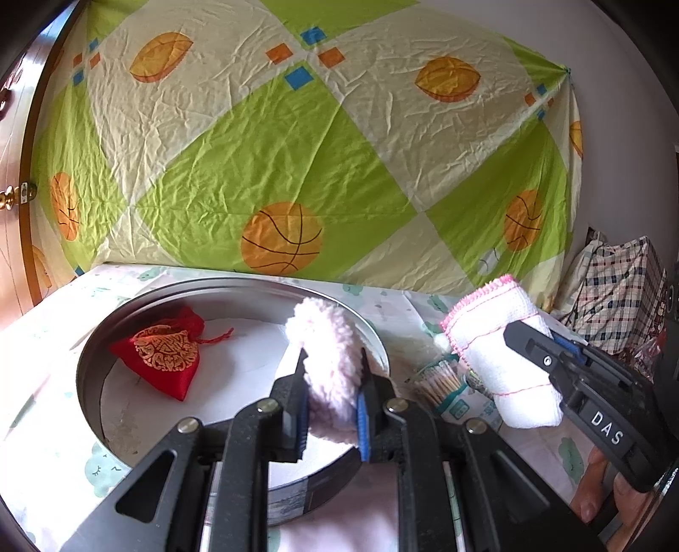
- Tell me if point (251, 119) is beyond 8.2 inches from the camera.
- yes
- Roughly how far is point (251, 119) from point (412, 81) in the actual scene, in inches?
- approx. 11.7 inches
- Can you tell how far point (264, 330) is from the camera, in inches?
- approx. 12.6 inches
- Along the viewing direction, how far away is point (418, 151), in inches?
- approx. 15.9 inches
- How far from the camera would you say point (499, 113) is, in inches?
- approx. 14.6 inches
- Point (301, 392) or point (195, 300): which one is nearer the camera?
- point (301, 392)
